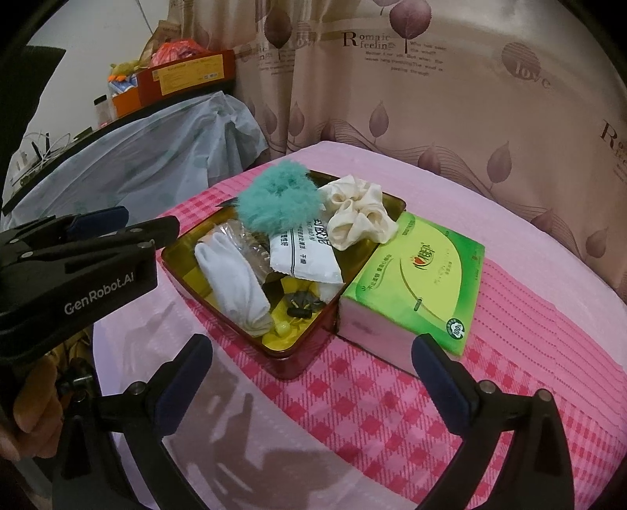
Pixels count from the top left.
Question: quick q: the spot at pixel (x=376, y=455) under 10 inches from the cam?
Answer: yes

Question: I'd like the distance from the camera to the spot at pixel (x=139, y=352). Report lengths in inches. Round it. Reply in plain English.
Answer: In this image, the depth of the spot at pixel (x=139, y=352) is roughly 7 inches.

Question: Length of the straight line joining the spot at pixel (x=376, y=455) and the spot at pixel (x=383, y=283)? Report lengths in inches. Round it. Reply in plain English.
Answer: A straight line from the spot at pixel (x=376, y=455) to the spot at pixel (x=383, y=283) would be 5 inches long.

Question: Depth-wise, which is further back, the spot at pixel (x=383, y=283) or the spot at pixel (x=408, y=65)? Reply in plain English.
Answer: For the spot at pixel (x=383, y=283) versus the spot at pixel (x=408, y=65), the deeper object is the spot at pixel (x=408, y=65).

